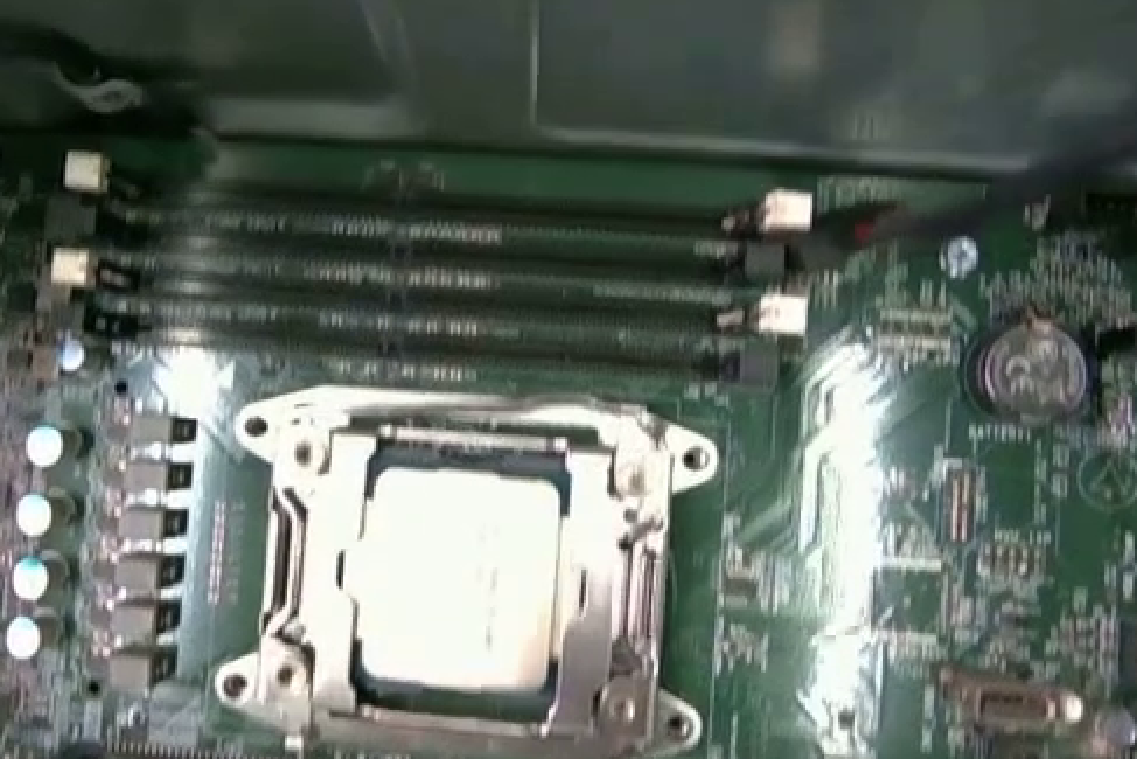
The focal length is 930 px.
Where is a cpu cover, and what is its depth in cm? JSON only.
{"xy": [302, 556], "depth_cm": 19.5}
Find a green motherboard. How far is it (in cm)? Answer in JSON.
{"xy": [886, 512], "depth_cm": 19.2}
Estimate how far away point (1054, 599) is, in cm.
18.9
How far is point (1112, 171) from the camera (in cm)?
18.7
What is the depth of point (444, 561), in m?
0.189
